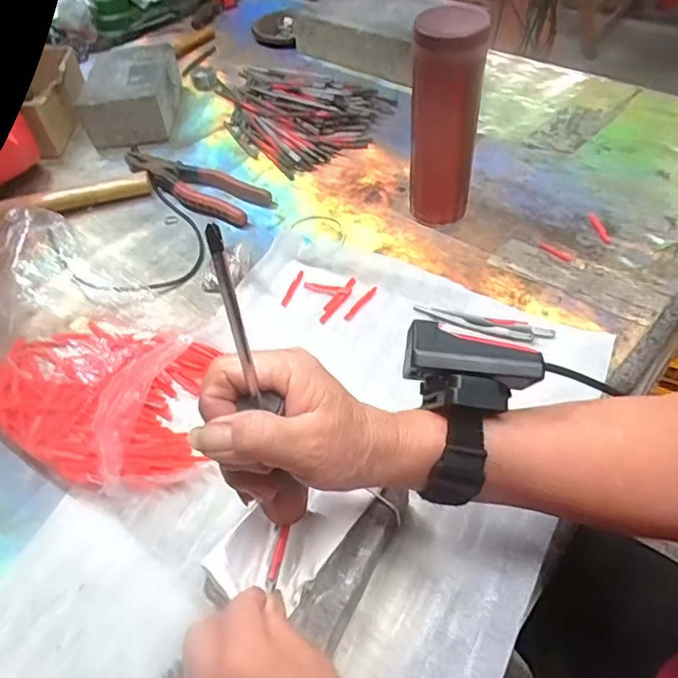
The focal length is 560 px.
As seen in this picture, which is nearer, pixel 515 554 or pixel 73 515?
pixel 515 554

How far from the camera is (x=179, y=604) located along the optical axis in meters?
0.356

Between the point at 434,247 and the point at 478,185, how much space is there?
116 millimetres

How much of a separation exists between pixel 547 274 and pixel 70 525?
44.2 cm

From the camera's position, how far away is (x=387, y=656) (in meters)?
0.324

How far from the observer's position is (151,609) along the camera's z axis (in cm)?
35.5

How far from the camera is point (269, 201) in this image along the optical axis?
0.611 metres

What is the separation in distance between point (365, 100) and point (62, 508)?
0.576 metres

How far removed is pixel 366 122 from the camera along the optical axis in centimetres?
69.1

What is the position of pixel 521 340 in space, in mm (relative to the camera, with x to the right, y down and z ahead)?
(152, 1, 467)

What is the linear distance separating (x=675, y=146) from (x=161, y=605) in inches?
26.61

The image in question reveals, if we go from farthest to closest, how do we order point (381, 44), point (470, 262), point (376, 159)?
1. point (381, 44)
2. point (376, 159)
3. point (470, 262)

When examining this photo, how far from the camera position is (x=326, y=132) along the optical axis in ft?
2.217

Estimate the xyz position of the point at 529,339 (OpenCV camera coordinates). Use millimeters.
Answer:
(158, 0, 464)

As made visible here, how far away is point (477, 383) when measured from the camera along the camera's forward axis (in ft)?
0.922

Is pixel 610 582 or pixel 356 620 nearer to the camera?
pixel 356 620

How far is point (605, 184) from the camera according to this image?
1.928 ft

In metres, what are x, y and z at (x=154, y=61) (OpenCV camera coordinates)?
(-0.241, -0.363, 0.733)

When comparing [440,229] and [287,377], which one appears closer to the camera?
[287,377]

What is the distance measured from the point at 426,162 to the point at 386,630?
0.396m

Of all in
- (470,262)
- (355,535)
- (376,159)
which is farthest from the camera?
(376,159)

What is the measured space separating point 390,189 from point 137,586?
17.85 inches

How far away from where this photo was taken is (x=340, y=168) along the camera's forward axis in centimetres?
64.9
